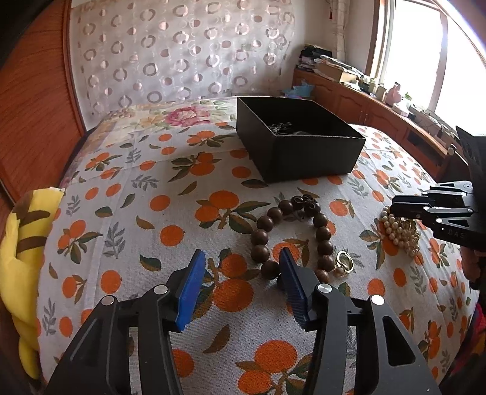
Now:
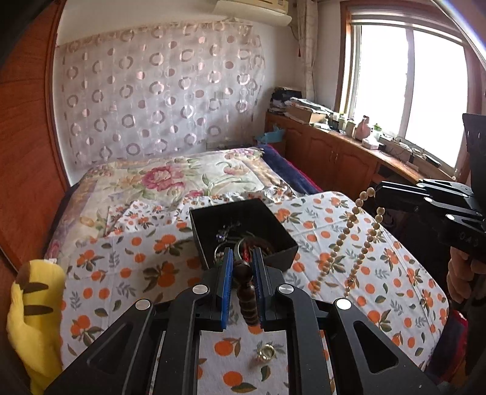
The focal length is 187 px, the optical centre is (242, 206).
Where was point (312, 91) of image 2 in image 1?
[342, 53]
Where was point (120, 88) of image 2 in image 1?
[142, 39]
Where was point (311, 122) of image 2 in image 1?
[342, 81]
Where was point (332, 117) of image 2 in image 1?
[363, 80]
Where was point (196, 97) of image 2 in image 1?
[222, 47]
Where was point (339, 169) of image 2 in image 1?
hidden
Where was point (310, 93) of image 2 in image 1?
[341, 54]
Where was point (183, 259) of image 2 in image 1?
[225, 150]
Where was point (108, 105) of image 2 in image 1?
[129, 55]
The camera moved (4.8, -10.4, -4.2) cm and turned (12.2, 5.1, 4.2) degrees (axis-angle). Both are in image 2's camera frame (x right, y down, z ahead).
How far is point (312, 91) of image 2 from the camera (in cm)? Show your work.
Same point in image 1: (342, 53)
Lens distortion: too large to triangulate
Estimated depth ≈ 175.7 cm
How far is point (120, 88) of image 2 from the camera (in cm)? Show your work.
Same point in image 1: (142, 39)
Lens distortion: too large to triangulate
Estimated depth ≈ 127.5 cm
